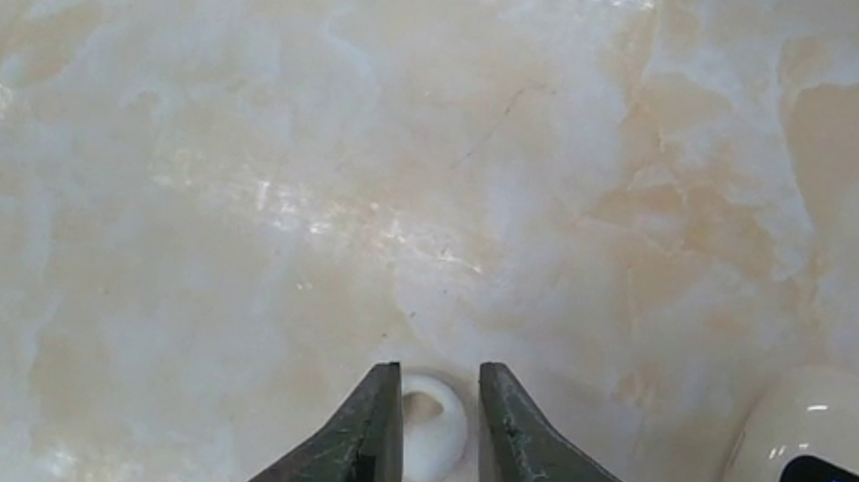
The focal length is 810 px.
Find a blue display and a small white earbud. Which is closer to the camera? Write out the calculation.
Blue display: pixel (818, 467), depth ≈ 16.8 cm
Small white earbud: pixel (432, 430), depth ≈ 19.7 cm
Comparison: 16.8 < 19.7
Closer: blue display
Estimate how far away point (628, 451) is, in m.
0.19
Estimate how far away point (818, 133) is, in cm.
19.3
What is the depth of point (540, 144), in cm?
19.9
